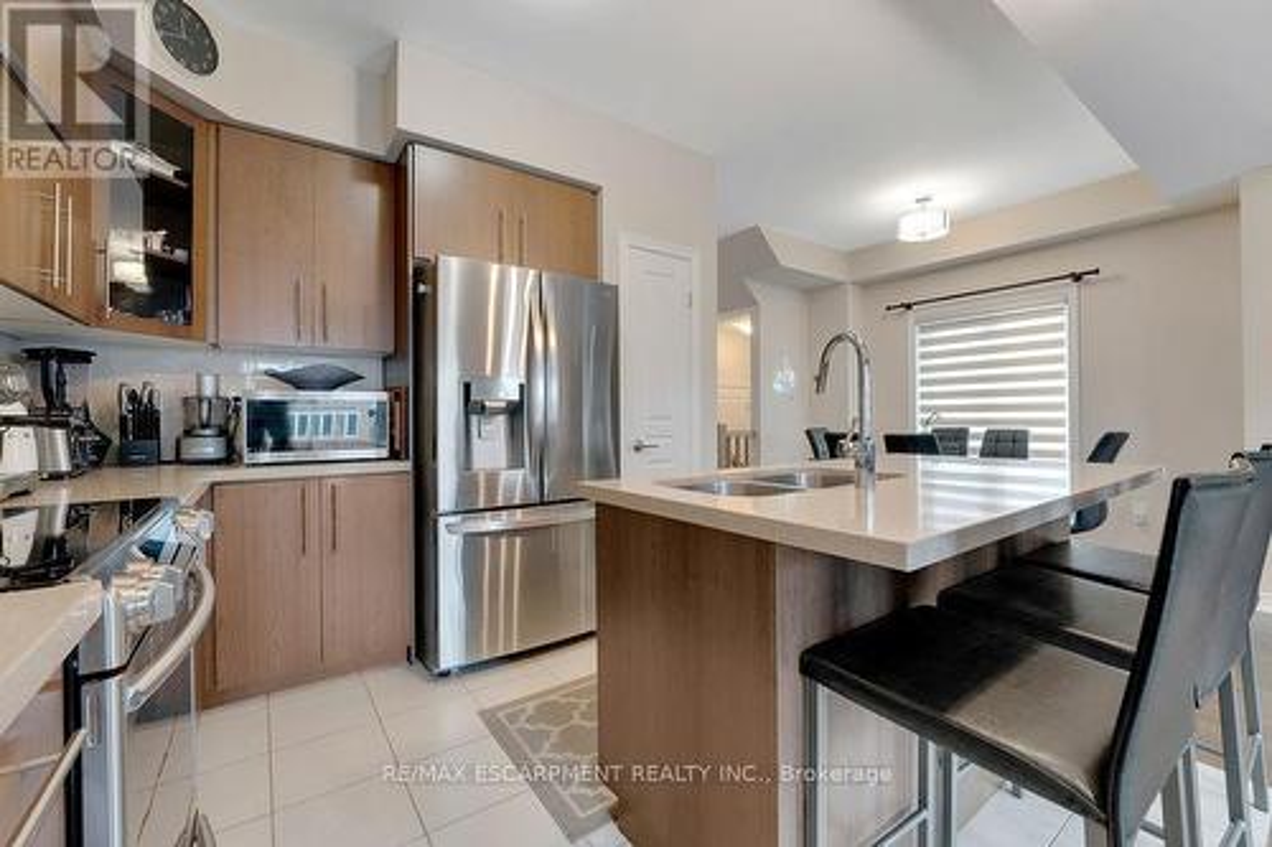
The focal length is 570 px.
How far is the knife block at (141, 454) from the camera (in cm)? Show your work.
Opposite edges: (118, 453), (160, 453)
True size ≈ 16.9 cm
Apparent size = 160 − 118 = 42 px
Depth = focal length × true size ÷ apparent size = 570 × 16.9 ÷ 42 = 229.4 cm
